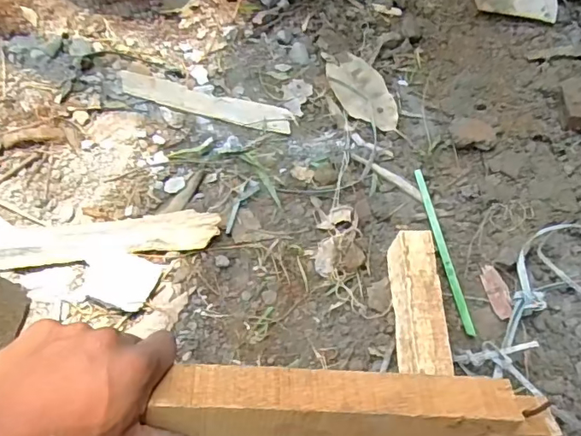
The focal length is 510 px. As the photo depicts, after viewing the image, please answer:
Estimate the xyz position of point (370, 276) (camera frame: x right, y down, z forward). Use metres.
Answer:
(0.082, 0.060, 0.526)

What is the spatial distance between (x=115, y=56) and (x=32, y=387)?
49.2cm

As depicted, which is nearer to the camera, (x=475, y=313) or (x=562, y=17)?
(x=475, y=313)

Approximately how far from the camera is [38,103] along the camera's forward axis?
2.023 ft

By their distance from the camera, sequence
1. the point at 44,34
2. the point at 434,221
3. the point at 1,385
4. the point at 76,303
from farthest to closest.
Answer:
the point at 44,34, the point at 434,221, the point at 76,303, the point at 1,385

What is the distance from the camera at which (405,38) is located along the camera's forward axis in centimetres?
72.3

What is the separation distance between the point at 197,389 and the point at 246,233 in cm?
24.6

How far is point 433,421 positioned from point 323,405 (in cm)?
7.8

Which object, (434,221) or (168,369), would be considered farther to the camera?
(434,221)

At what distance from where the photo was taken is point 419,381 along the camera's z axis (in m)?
0.363

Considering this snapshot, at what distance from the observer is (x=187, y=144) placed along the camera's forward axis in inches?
24.18

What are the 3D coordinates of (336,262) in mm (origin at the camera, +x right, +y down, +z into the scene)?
(46, 46, 521)

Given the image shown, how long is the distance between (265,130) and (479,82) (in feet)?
0.993

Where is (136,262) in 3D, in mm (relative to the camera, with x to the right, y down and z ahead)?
(-156, 44, 519)

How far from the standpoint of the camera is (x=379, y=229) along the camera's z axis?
1.842 feet

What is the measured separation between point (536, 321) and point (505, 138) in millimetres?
247

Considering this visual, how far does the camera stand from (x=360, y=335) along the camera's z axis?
1.625 feet

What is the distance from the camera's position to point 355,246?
533mm

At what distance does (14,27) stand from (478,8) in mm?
650

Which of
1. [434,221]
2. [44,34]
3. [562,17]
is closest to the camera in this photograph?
[434,221]

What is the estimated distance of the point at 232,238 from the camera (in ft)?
1.822

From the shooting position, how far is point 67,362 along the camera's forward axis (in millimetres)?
299

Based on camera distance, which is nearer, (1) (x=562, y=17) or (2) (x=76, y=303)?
(2) (x=76, y=303)
